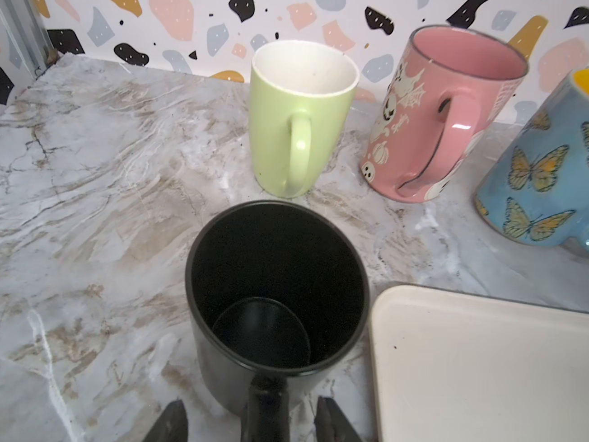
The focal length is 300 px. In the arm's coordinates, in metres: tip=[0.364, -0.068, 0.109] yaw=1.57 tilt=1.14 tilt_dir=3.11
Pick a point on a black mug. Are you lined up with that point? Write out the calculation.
Black mug: pixel (275, 279)
Where the gripper would land, going straight down: (245, 436)
Error right in the picture: about 0.022 m
Error up in the picture: about 0.091 m
Picture right, in the arm's axes = (cos(yaw), sin(yaw)) = (cos(1.57), sin(1.57)) = (0.001, 1.000)
Picture up, in the arm's axes = (-sin(yaw), cos(yaw)) = (-1.000, 0.001)
Move = error right * picture right + error up * picture up = 0.022 * (0.001, 1.000) + 0.091 * (-1.000, 0.001) = (-0.091, 0.022) m
Goal = tip + move = (0.364, -0.068) + (-0.091, 0.022) = (0.273, -0.046) m
Length of the move = sqrt((-0.091)^2 + 0.022^2) = 0.094 m
Lined up (within 0.02 m)? 0.094 >= 0.02, so no
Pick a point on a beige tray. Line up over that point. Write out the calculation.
Beige tray: pixel (535, 404)
Where the gripper would land, going straight down: (245, 436)
Error right in the picture: about 0.196 m
Error up in the picture: about 0.029 m
Picture right, in the arm's axes = (cos(yaw), sin(yaw)) = (cos(1.57), sin(1.57)) = (0.001, 1.000)
Picture up, in the arm's axes = (-sin(yaw), cos(yaw)) = (-1.000, 0.001)
Move = error right * picture right + error up * picture up = 0.196 * (0.001, 1.000) + 0.029 * (-1.000, 0.001) = (-0.029, 0.196) m
Goal = tip + move = (0.364, -0.068) + (-0.029, 0.196) = (0.335, 0.128) m
Length of the move = sqrt((-0.029)^2 + 0.196^2) = 0.198 m
Lined up before the move (within 0.02 m)? 0.198 >= 0.02, so no
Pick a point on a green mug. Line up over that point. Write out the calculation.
Green mug: pixel (302, 74)
Where the gripper would land, going straight down: (245, 436)
Error right in the picture: about 0.046 m
Error up in the picture: about 0.252 m
Picture right, in the arm's axes = (cos(yaw), sin(yaw)) = (cos(1.57), sin(1.57)) = (0.001, 1.000)
Picture up, in the arm's axes = (-sin(yaw), cos(yaw)) = (-1.000, 0.001)
Move = error right * picture right + error up * picture up = 0.046 * (0.001, 1.000) + 0.252 * (-1.000, 0.001) = (-0.252, 0.046) m
Goal = tip + move = (0.364, -0.068) + (-0.252, 0.046) = (0.112, -0.022) m
Length of the move = sqrt((-0.252)^2 + 0.046^2) = 0.256 m
Lined up before the move (within 0.02 m)? 0.256 >= 0.02, so no
